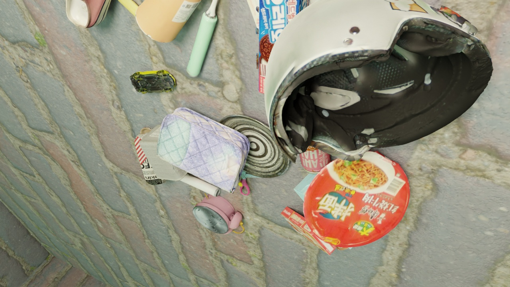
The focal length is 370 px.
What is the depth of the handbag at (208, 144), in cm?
78.6
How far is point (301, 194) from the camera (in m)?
0.725
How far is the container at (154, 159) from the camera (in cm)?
90.6
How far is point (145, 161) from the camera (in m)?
0.949
